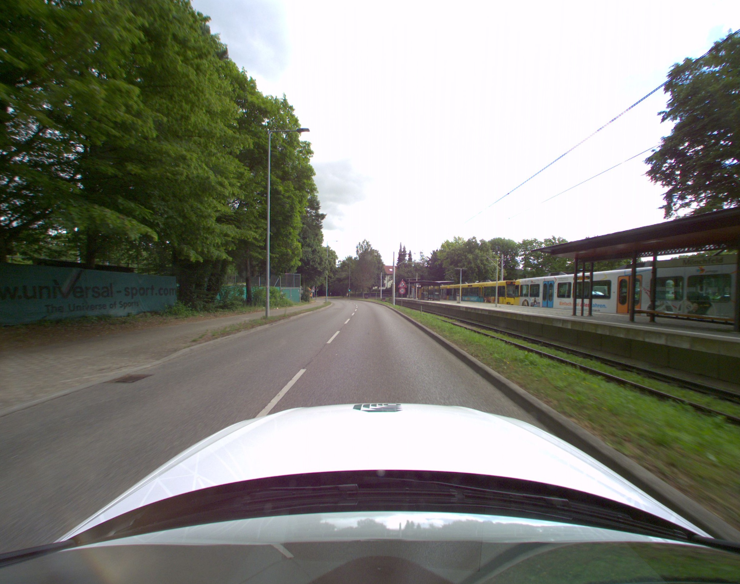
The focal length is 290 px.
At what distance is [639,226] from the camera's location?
30.1 feet

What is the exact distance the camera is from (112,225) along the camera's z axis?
6708mm

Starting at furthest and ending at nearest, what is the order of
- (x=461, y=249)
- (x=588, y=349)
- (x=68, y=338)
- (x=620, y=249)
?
(x=461, y=249) > (x=620, y=249) > (x=588, y=349) > (x=68, y=338)

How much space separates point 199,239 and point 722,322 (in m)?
16.6

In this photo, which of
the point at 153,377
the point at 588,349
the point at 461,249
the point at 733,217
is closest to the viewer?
the point at 153,377

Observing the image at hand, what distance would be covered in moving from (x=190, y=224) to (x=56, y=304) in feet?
19.4

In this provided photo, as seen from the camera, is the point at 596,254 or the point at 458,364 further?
the point at 596,254

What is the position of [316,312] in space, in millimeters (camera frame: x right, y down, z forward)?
(-4371, 1692, 23907)

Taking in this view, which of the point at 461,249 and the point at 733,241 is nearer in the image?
the point at 733,241

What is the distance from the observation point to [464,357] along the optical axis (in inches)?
248

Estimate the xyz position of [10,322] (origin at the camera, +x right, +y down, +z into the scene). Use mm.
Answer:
(-10581, 895, 8722)

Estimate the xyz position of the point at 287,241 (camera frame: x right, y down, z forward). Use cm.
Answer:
(-667, -408, 2382)

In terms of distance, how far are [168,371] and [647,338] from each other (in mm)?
12381

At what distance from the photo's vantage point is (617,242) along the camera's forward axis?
1082cm

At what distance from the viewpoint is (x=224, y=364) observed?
21.3 feet

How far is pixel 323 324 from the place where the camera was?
14.8 meters

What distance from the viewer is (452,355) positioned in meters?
6.92

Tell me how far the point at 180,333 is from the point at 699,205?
29466 millimetres

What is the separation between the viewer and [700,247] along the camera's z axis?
30.1ft

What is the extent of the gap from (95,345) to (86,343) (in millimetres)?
495

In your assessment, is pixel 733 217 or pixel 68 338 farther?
pixel 68 338

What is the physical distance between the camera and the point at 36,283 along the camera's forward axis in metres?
9.44

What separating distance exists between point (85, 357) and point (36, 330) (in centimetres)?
410
